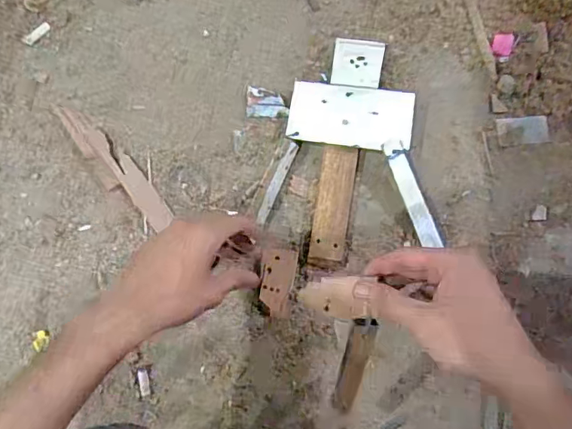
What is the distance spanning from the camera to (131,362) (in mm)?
485

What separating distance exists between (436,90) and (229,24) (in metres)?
0.232

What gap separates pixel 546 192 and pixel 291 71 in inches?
11.85

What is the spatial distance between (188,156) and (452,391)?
35.4 centimetres

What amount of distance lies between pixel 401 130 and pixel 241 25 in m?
0.201

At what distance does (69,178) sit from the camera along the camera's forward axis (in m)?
0.505

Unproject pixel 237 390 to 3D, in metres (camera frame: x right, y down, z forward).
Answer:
(-0.048, 0.173, 0.488)

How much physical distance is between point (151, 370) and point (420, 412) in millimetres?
269

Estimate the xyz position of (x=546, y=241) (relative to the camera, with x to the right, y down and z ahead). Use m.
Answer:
(0.272, 0.028, 0.515)

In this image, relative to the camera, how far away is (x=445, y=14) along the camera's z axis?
0.544m

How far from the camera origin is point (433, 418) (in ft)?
1.588

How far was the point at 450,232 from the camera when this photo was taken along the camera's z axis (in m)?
0.509

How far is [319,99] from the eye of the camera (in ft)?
1.684

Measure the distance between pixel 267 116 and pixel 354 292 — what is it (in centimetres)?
22.4

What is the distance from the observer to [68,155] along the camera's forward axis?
0.508 m

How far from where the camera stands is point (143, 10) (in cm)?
52.4

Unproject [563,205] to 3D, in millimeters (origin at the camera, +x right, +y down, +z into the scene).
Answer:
(294, -10, 524)

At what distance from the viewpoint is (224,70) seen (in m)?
0.522
